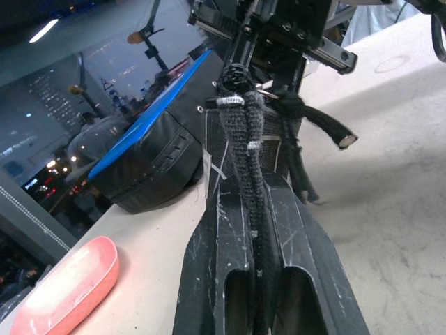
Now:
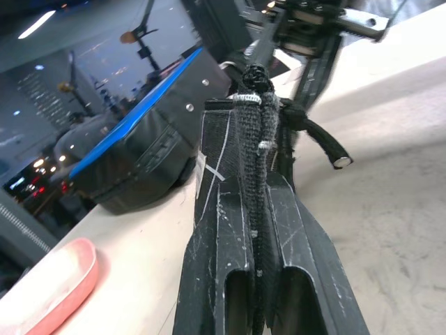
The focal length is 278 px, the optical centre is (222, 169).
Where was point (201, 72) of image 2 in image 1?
[209, 74]
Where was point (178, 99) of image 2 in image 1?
[189, 101]
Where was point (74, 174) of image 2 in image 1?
[92, 176]
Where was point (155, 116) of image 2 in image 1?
[167, 118]
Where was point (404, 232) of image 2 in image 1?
[405, 225]
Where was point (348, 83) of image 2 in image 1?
[354, 81]
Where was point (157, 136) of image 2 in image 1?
[171, 138]
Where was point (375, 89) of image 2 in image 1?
[380, 88]
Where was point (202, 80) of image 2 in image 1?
[211, 82]
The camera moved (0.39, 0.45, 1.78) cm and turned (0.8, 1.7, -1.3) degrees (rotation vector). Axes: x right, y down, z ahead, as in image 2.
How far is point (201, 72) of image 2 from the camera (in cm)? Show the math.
Match in image 1: (209, 74)
Lens distortion: small
With the camera's turn undone = (209, 74) rotated by (-0.8, -1.7, 1.3) degrees = (203, 78)
Disparity in y = 78 − 72 = 6 px, too small to triangulate
Depth by eye ≈ 52.6 cm
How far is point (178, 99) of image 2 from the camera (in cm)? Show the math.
Match in image 1: (189, 101)
Lens distortion: small
With the camera's turn undone = (189, 101) rotated by (-0.8, -1.7, 1.3) degrees = (182, 104)
Disparity in y = 104 − 99 = 5 px, too small to triangulate
Depth by eye ≈ 45.3 cm
